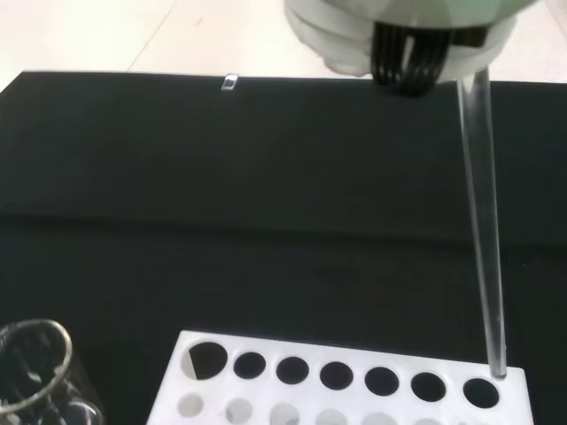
Estimate depth: the rack at x=354, y=386.
Roughly 353 millimeters from the viewpoint.
Estimate depth: the spot at x=553, y=367.
Roughly 444 millimeters from the viewpoint.
Estimate depth: the spot at x=260, y=43.
Roughly 935 millimeters from the viewpoint.
Estimate depth: the spot at x=18, y=44.
Roughly 977 millimeters from the viewpoint.
Estimate depth: the spot at x=361, y=150.
Roughly 680 millimeters from the viewpoint.
